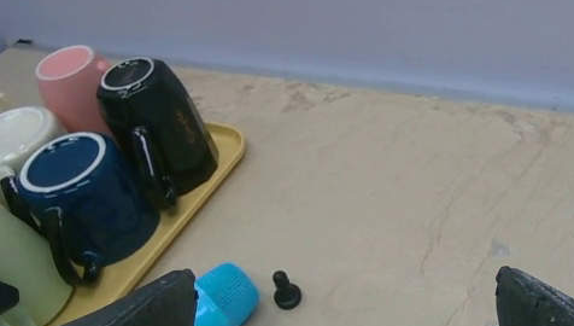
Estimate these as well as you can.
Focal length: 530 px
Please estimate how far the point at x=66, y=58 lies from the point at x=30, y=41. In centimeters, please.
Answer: 40.7
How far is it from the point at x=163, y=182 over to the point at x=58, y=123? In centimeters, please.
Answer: 11.8
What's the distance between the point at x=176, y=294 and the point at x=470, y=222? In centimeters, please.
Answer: 33.0
